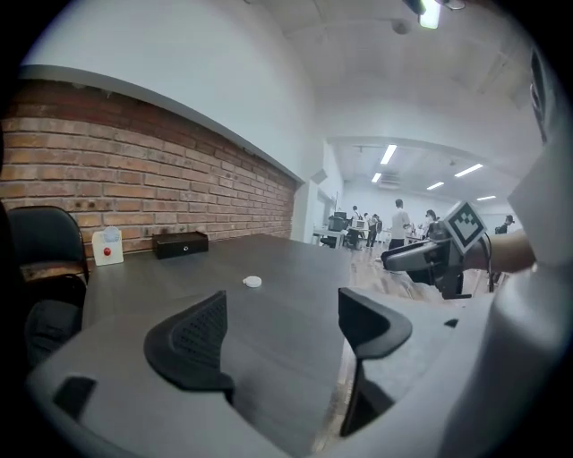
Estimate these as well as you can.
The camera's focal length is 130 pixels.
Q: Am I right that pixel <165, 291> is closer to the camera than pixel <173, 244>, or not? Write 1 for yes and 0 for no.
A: 1
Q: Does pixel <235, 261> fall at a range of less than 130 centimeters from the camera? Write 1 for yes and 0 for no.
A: 1
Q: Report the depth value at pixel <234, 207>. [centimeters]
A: 94.0 centimeters
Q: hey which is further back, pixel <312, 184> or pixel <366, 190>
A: Pixel <366, 190>
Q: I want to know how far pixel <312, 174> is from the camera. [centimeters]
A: 172.1 centimeters
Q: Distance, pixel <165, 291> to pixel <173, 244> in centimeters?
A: 26.7 centimeters
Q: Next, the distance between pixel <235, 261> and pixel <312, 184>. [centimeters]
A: 161.2 centimeters
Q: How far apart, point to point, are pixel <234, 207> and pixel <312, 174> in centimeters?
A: 120.0 centimeters
